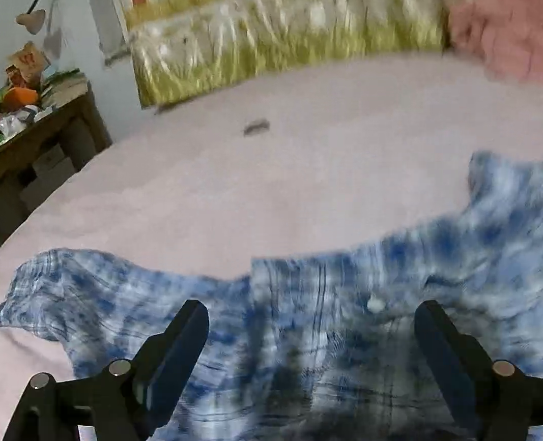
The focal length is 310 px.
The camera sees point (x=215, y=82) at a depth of 1.039 metres.
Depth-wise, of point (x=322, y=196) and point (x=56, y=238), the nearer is point (x=322, y=196).
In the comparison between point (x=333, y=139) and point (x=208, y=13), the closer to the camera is point (x=333, y=139).
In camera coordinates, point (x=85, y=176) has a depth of 0.727 metres.
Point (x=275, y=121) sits 0.591 metres from the camera.
